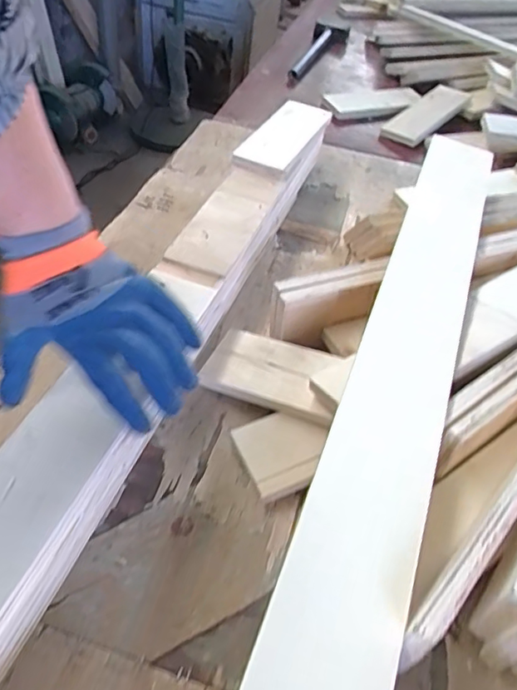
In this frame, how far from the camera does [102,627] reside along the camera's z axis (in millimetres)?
380

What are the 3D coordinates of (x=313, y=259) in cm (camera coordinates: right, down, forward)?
(6.9, -10.6, 68.2)

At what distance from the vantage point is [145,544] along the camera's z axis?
423mm

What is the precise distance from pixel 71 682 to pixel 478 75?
1.055 m

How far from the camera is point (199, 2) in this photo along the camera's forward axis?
2348 mm

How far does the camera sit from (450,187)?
0.722m

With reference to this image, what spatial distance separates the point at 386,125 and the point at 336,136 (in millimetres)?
91

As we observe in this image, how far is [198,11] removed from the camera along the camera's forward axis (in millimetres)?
2346

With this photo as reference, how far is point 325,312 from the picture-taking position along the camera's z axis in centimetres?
55.0

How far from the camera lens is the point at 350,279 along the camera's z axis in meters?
0.544

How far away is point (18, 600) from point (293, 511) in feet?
0.696

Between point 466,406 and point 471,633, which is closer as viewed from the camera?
point 471,633

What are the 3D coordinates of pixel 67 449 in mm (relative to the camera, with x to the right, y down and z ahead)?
(-131, 72, 377)

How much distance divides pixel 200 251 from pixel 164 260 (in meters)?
0.039

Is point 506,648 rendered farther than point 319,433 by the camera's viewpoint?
No

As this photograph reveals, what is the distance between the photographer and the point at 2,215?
14.59 inches

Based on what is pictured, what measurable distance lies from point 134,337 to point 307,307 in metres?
0.203

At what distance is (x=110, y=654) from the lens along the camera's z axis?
0.369m

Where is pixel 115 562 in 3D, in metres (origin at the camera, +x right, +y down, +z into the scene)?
(-0.108, 0.163, 0.412)

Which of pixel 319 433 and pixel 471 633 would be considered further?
pixel 319 433

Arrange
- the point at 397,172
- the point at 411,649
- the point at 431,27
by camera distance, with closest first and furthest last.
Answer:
1. the point at 411,649
2. the point at 397,172
3. the point at 431,27

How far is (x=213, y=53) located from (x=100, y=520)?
2.449 m

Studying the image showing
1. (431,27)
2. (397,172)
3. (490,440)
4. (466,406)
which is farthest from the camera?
(431,27)
